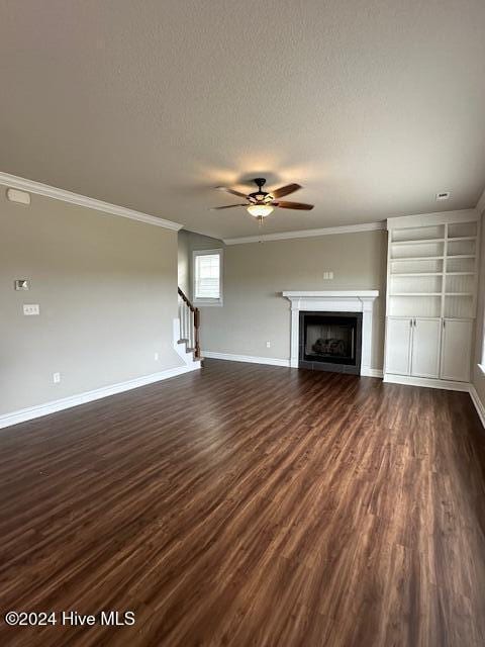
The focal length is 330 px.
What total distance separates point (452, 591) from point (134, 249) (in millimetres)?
5231

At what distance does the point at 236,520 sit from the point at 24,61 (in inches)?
120

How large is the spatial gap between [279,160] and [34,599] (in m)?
3.61

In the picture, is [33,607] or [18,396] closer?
[33,607]

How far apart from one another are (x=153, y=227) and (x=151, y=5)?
424 cm

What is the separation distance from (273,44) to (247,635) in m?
2.84

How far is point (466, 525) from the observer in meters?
2.16

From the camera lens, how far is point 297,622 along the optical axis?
4.88 feet

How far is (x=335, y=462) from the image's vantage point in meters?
2.98

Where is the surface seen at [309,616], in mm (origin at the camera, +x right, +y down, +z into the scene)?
(304, 1325, 1516)

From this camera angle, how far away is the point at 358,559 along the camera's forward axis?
186 centimetres

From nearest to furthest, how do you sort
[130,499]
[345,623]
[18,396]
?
[345,623], [130,499], [18,396]

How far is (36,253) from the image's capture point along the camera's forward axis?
13.1 feet

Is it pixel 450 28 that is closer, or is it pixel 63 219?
pixel 450 28

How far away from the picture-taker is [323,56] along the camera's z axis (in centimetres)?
186

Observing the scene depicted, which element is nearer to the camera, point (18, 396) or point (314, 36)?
point (314, 36)

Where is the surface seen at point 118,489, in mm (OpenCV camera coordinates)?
(-946, 1270, 2557)

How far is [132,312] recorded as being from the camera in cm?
533

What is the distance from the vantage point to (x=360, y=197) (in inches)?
175

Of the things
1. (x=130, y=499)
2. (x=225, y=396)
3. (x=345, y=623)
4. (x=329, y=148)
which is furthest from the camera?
(x=225, y=396)

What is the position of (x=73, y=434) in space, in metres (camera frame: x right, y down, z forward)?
(-1.81, 1.18, 3.57)

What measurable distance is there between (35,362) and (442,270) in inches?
237

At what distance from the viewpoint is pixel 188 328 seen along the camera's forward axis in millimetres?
6719
